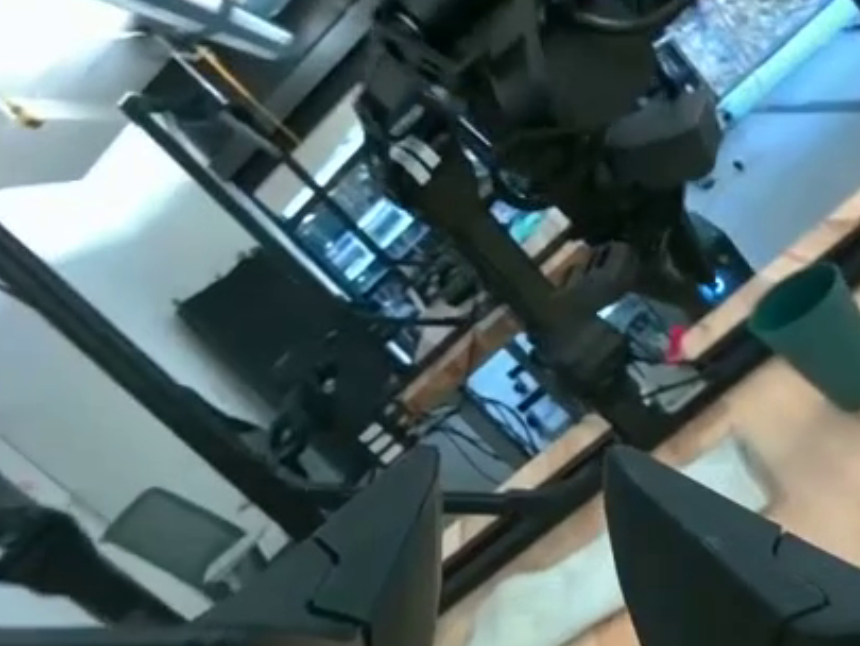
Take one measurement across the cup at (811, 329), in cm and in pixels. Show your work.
Physical size ≈ 12.2 cm
Edges: (784, 279), (856, 409)
Size in pixels = √((856 − 784)² + (409 − 279)²) = 149 px
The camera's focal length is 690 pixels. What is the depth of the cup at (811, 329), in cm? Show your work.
Distance from the camera = focal length × physical size ÷ size in pixels = 690 × 12.2 ÷ 149 = 56.5 cm
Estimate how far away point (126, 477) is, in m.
4.277
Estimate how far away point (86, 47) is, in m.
3.690
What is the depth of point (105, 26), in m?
3.690
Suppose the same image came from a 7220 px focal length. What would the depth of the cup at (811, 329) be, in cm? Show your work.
Distance from the camera = focal length × physical size ÷ size in pixels = 7220 × 12.2 ÷ 149 = 591.2 cm
